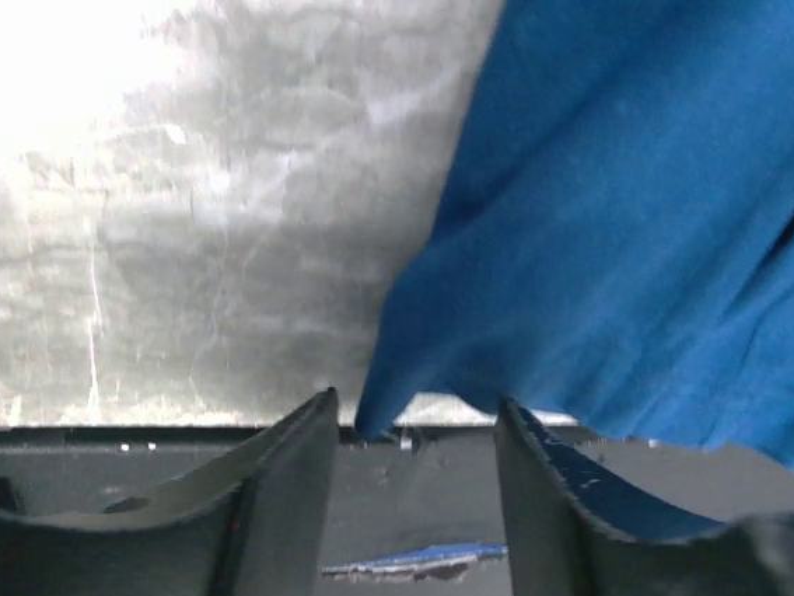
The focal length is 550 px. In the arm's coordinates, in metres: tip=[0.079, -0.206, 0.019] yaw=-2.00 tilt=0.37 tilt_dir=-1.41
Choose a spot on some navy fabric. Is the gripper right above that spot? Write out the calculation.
Navy fabric: at (656, 248)
Where the gripper would land: (412, 397)
Gap right in the picture ~ 0.068 m
Gap up in the picture ~ 0.036 m
Picture right, in the arm's axes = (cos(yaw), sin(yaw)) = (cos(-2.00), sin(-2.00)) = (-0.416, -0.909)
Picture up, in the arm's axes = (-sin(yaw), cos(yaw)) = (0.909, -0.416)
Move = gap right * picture right + gap up * picture up = 0.068 * (-0.416, -0.909) + 0.036 * (0.909, -0.416) = (0.004, -0.077) m
Goal = tip + move = (0.079, -0.206) + (0.004, -0.077) = (0.083, -0.283) m
Distance to move = sqrt(0.004**2 + (-0.077)**2) = 0.077 m
Lined up (within 0.02 m)? 0.077 >= 0.02, so no
